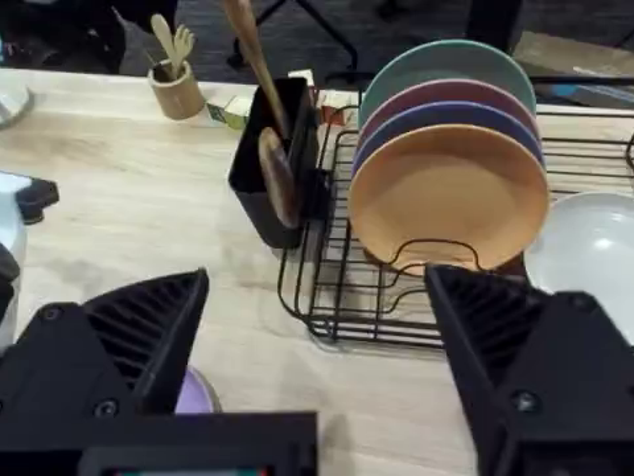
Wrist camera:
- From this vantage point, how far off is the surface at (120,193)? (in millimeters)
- 607 mm
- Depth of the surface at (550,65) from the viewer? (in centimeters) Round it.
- 184 cm
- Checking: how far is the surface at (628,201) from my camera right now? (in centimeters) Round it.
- 49 cm
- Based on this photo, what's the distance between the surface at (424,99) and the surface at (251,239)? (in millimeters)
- 249 mm
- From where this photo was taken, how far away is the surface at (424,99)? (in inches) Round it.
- 16 in
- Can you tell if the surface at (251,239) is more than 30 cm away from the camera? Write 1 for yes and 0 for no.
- 1
